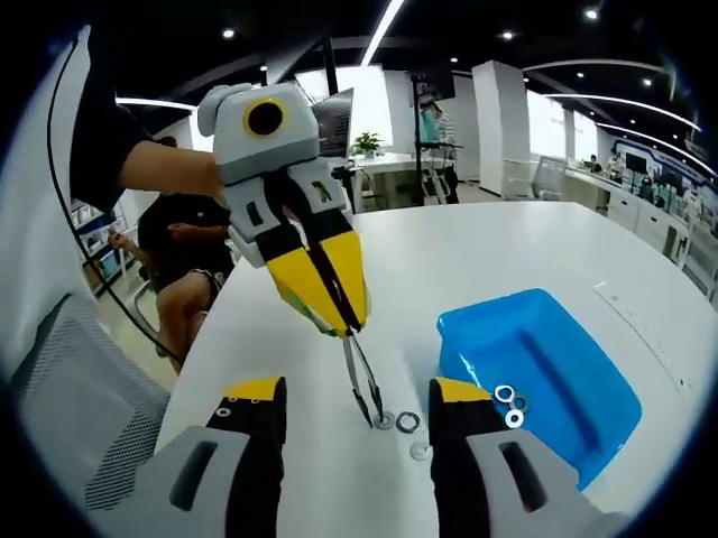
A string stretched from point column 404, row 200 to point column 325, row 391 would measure 2.76 meters.
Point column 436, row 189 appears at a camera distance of 2.03 meters.
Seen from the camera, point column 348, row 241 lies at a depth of 0.12 meters.
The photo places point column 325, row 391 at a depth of 0.18 meters.
